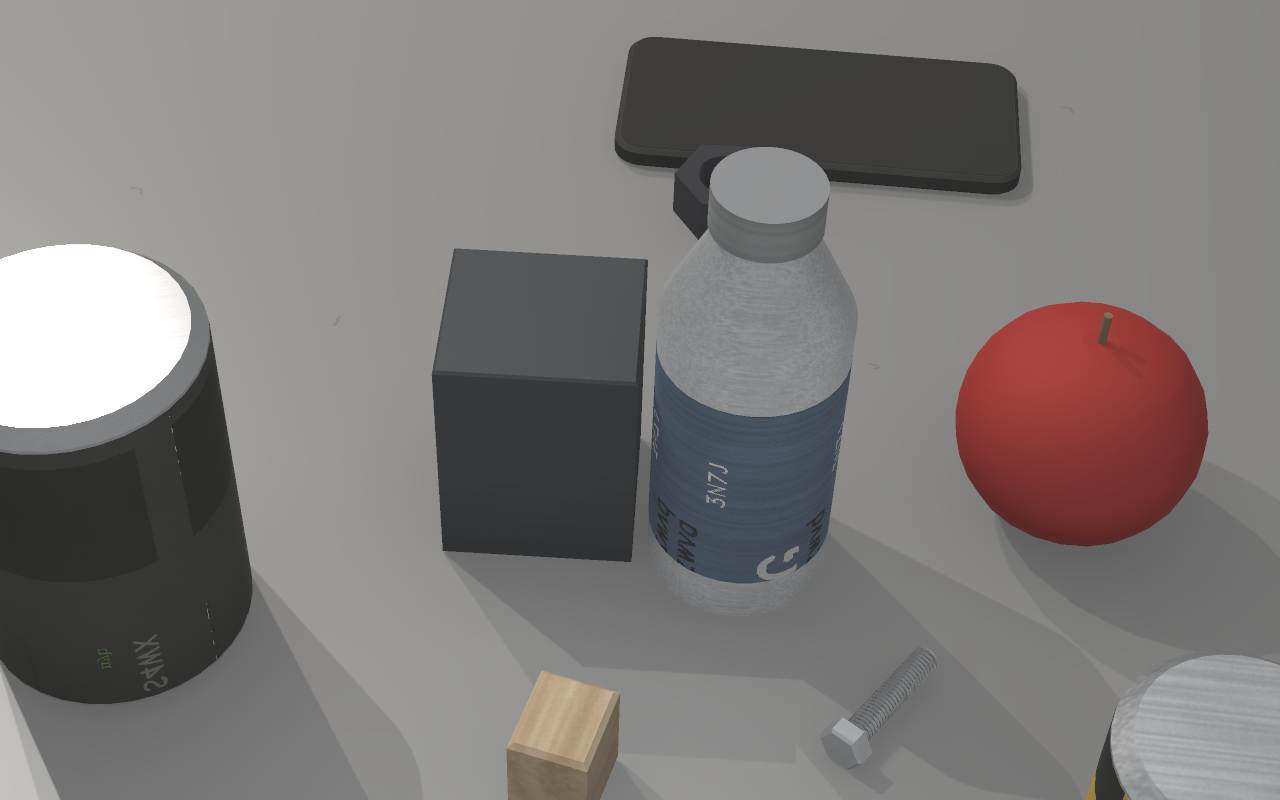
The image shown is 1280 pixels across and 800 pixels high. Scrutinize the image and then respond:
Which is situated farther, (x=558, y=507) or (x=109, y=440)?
(x=558, y=507)

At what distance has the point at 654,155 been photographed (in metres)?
0.730

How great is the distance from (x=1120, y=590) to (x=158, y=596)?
27.6 centimetres

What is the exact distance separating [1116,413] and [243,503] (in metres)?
0.258

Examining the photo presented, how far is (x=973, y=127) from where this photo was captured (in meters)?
0.744

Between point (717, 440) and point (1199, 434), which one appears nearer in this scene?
point (717, 440)

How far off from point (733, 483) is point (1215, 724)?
0.176 metres

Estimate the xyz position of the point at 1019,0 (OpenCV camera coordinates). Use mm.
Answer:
(151, -158, 815)

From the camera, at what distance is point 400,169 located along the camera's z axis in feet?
2.398

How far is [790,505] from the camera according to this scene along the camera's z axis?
563 millimetres

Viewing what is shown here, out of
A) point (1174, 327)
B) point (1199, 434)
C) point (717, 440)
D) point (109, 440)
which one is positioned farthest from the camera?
point (1174, 327)

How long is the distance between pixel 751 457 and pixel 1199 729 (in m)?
0.168

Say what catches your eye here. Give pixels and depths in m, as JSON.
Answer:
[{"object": "can", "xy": [113, 480], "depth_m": 0.502}, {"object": "bottle", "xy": [750, 391], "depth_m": 0.528}]

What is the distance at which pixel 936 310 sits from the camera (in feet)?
2.255

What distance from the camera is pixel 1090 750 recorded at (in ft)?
1.853

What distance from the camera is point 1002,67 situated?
770 mm

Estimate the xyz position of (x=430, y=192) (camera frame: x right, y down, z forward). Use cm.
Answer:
(-7.4, -7.3, 72.3)

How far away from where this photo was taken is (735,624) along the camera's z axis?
0.592 metres
